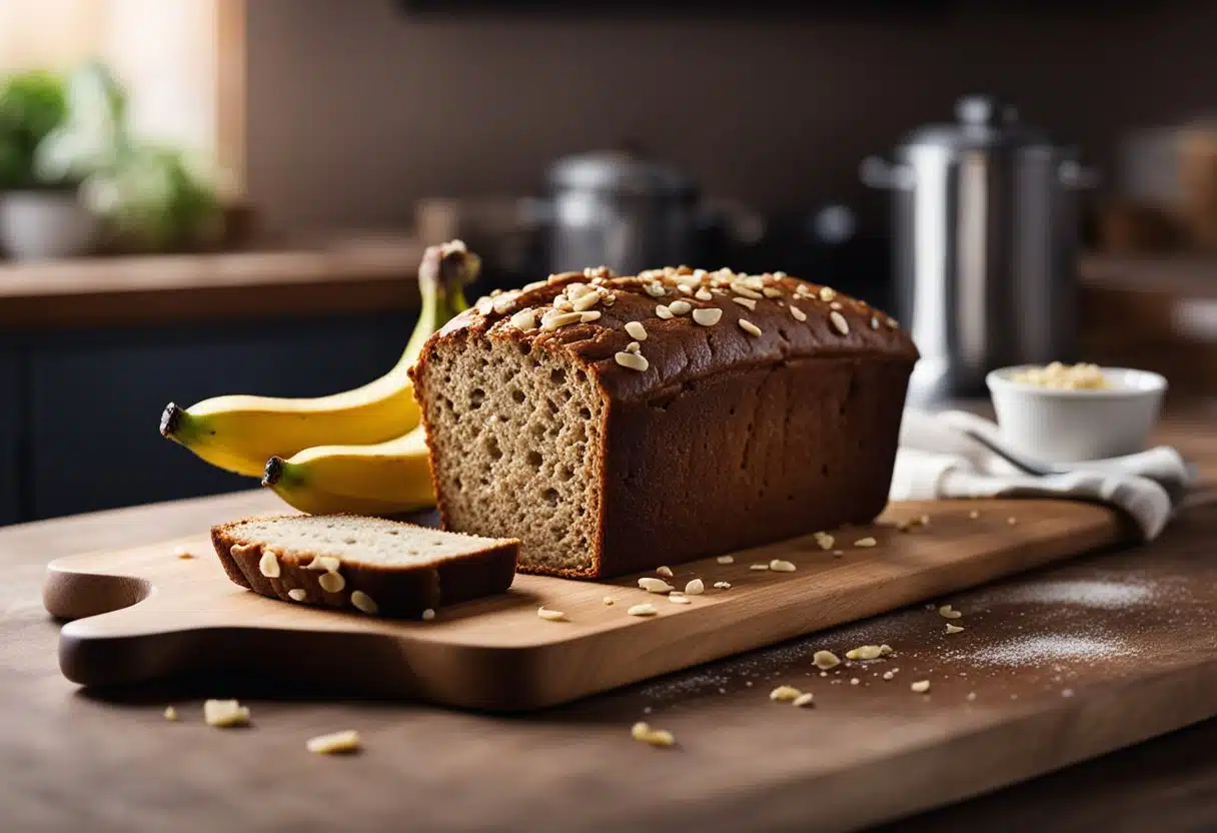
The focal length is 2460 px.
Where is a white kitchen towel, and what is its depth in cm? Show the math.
Pixel: (993, 475)
Edges: (896, 454), (1185, 490)
Apparent size = sqrt((1185 - 896)^2 + (490 - 454)^2) = 291 px
True size: about 14.0 cm
Distance from the camera = focal length * true size / apparent size = 2460 * 14.0 / 291 = 118.4 cm
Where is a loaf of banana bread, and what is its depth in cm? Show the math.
Pixel: (660, 417)
Edges: (426, 428), (901, 398)
Apparent size = sqrt((901 - 426)^2 + (428 - 398)^2) = 476 px
True size: about 20.5 cm
Distance from the camera = focal length * true size / apparent size = 2460 * 20.5 / 476 = 105.9 cm
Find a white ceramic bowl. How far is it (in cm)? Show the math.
Pixel: (1077, 414)
Edges: (997, 417), (1158, 412)
Apparent size = sqrt((1158 - 997)^2 + (417 - 412)^2) = 161 px
True size: about 8.1 cm
Distance from the camera = focal length * true size / apparent size = 2460 * 8.1 / 161 = 123.8 cm
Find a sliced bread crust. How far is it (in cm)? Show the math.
Pixel: (362, 564)
Edges: (217, 552), (513, 574)
Apparent size = sqrt((513 - 217)^2 + (574 - 552)^2) = 297 px
True size: about 11.6 cm
Distance from the camera = focal length * true size / apparent size = 2460 * 11.6 / 297 = 96.1 cm
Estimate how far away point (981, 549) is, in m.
1.068
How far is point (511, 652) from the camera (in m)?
0.904
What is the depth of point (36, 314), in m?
1.680
